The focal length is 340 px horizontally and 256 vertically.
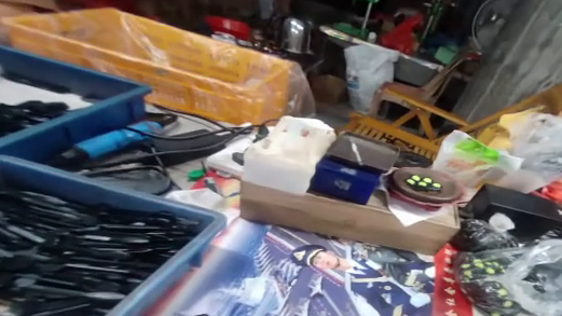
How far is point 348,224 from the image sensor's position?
0.524 meters

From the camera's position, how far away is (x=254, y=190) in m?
0.526

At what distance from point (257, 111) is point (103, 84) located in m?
0.274

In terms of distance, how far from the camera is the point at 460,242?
0.539 m

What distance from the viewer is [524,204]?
0.585 meters

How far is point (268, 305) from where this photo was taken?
16.02 inches

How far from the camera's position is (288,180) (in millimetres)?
494

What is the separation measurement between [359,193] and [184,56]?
927mm

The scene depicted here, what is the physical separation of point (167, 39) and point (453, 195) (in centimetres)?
100.8

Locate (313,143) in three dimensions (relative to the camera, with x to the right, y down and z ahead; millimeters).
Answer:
(45, -27, 504)

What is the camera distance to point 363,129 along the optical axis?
1.591m

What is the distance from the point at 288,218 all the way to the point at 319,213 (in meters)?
0.058

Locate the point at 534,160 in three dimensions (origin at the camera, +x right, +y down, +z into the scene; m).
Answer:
(0.633, -0.019, 0.774)

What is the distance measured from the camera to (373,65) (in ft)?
7.991

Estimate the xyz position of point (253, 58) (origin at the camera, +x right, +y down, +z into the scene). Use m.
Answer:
(-0.055, -0.338, 1.133)

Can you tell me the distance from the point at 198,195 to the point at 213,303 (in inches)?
9.05

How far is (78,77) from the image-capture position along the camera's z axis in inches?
33.50

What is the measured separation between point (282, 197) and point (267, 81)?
21.13 inches
